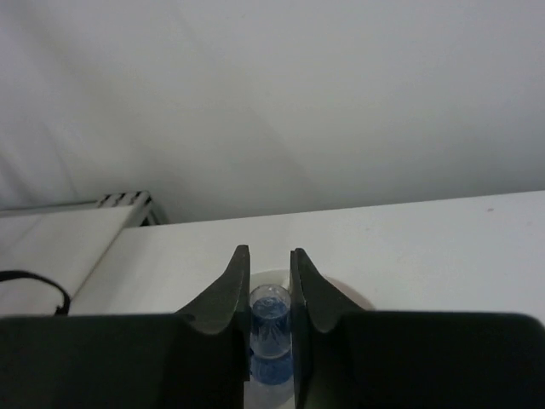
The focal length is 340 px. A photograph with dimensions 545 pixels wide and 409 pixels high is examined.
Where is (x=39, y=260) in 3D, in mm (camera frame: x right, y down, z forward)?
(-327, 71, 453)

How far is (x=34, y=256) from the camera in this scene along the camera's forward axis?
461 millimetres

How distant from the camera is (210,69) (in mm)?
434

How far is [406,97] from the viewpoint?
1.398ft

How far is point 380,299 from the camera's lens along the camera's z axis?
306 mm

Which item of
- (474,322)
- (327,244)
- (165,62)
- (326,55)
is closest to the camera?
(474,322)

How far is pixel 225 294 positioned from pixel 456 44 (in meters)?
0.423

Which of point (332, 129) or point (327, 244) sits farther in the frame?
point (332, 129)

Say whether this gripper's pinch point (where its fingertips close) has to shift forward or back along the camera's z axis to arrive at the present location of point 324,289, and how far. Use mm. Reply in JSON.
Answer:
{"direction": "back", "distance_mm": 53}

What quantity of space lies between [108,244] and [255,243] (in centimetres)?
21.3

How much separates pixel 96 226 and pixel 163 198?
11.8 cm

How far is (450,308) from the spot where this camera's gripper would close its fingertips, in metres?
0.213

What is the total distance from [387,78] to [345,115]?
0.226ft

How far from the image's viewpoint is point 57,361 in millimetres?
31

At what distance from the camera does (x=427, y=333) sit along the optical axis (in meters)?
0.033

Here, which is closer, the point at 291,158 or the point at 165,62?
the point at 165,62

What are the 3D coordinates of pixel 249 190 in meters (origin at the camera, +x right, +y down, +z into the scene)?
(-0.047, -0.030, 0.545)

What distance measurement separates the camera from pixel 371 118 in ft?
1.470

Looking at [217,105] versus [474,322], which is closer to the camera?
[474,322]

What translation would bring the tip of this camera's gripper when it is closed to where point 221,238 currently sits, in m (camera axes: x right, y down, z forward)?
(-0.069, 0.016, 0.273)

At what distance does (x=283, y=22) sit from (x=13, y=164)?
1.700 feet

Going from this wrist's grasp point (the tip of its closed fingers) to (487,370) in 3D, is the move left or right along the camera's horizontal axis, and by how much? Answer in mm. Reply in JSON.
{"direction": "right", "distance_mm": 22}

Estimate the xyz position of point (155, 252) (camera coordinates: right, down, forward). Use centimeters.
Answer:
(-15.8, 5.6, 42.8)

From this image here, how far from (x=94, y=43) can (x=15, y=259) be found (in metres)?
0.315

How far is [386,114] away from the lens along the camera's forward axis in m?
0.443

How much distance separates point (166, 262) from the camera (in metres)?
0.406

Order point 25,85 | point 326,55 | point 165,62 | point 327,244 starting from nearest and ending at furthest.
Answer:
point 327,244
point 326,55
point 165,62
point 25,85
